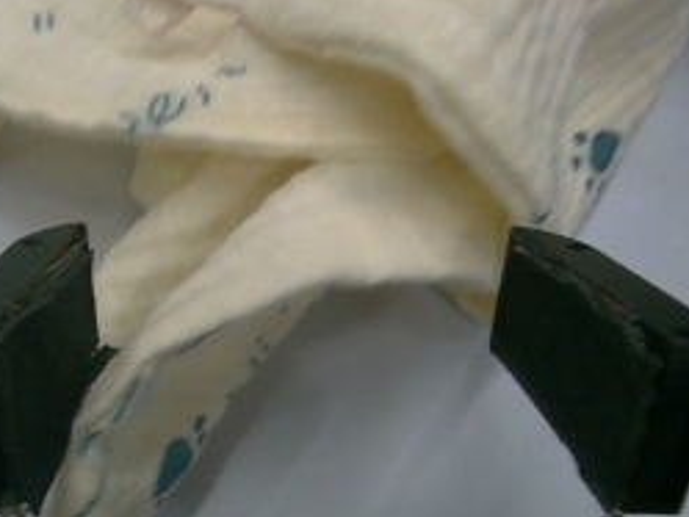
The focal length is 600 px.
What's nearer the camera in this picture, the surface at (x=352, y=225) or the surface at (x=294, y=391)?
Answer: surface at (x=352, y=225)
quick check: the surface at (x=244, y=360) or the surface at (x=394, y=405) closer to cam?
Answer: surface at (x=244, y=360)
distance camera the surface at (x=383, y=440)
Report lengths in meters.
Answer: 0.135
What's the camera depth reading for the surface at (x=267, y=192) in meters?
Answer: 0.122
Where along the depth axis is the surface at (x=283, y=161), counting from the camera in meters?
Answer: 0.123
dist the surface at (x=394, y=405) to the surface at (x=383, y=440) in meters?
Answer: 0.009
